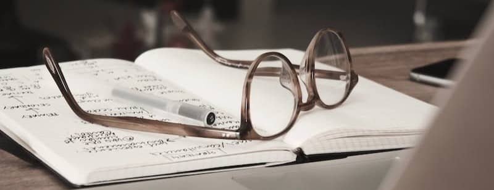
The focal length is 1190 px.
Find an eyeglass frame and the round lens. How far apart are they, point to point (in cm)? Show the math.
Eyeglass frame: at (245, 107), depth ≈ 67.0 cm
Round lens: at (272, 97), depth ≈ 73.2 cm
Difference in the image plane ≈ 1.7 cm
Depth difference = 73.2 - 67.0 = 6.2 cm
Total distance = √(difference in the image plane² + depth difference²) = √(1.7² + 6.2²) = 6.4 cm
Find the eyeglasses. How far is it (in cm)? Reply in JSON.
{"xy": [257, 82], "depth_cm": 76.0}
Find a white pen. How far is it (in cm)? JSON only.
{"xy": [166, 105], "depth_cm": 71.0}
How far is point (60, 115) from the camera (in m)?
0.69
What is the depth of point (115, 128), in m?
0.67
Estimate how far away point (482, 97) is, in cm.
42.7
